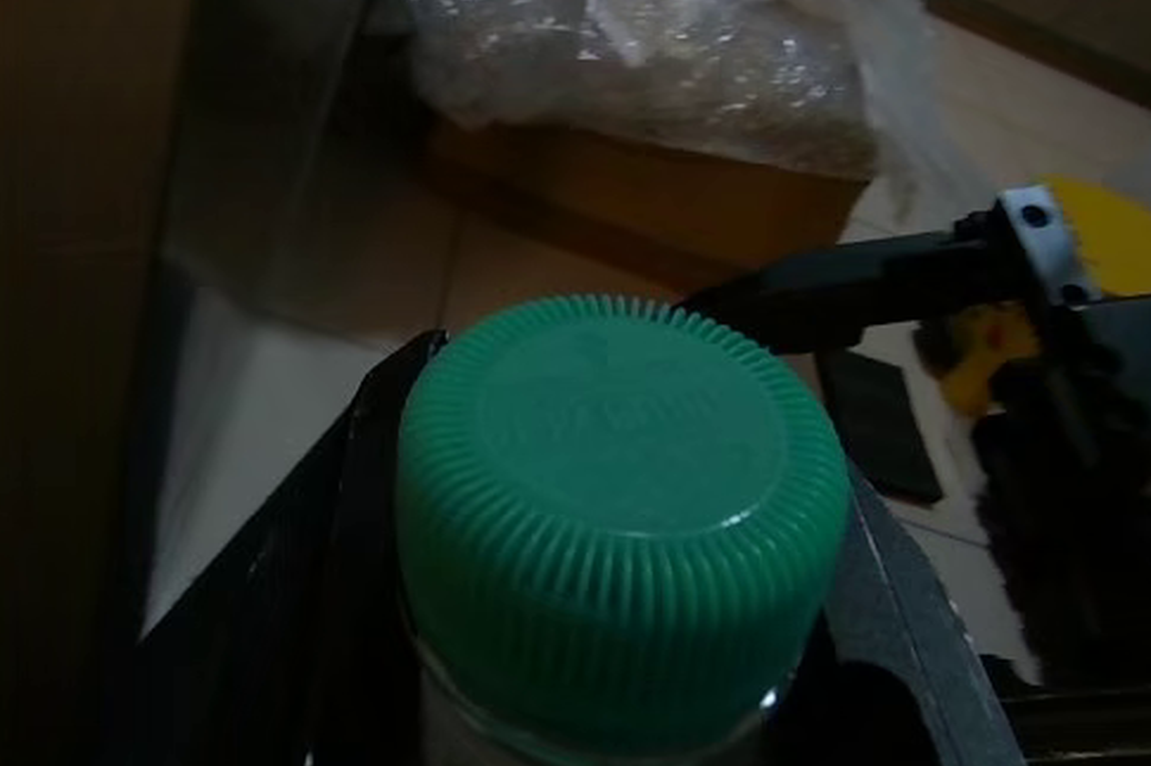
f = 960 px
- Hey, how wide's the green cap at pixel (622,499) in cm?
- 3.0 cm
